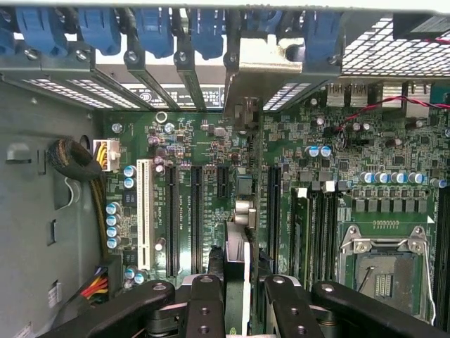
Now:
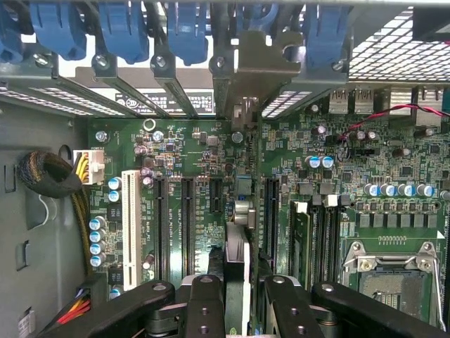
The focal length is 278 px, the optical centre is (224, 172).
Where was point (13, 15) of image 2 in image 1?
[61, 18]
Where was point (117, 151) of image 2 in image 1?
[131, 142]
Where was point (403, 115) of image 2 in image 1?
[395, 107]
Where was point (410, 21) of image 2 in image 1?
[392, 22]
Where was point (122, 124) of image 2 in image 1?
[136, 117]
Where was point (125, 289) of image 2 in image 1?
[139, 268]
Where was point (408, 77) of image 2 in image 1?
[398, 72]
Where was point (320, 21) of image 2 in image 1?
[317, 22]
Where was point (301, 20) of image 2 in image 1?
[301, 21]
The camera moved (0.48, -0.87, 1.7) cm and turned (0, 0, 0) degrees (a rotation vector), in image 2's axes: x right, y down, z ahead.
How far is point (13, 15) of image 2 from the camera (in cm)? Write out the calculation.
Match in image 1: (61, 18)
Lens distortion: small
Corrected for the turn = (61, 18) rotated by (0, 0, 0) degrees = (61, 18)
Parallax in x = 61 − 13 = 48 px
Pixels from centre = 61 − 224 = -163 px
Depth = (focal length × move right − pixels from centre × move ahead) ÷ parallax = (278 × 0.48 − (-163) × 1.7) ÷ 48 = (133.44 − (-277.1)) ÷ 48 = 410.54 ÷ 48 = 8.6 cm
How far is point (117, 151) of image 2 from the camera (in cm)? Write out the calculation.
Match in image 1: (131, 142)
Lens distortion: small
Corrected for the turn = (131, 142) rotated by (0, 0, 0) degrees = (131, 142)
Parallax in x = 131 − 117 = 14 px
Pixels from centre = 131 − 224 = -93 px
Depth = (focal length × move right − pixels from centre × move ahead) ÷ parallax = (278 × 0.48 − (-93) × 1.7) ÷ 14 = (133.44 − (-158.1)) ÷ 14 = 291.54 ÷ 14 = 20.8 cm
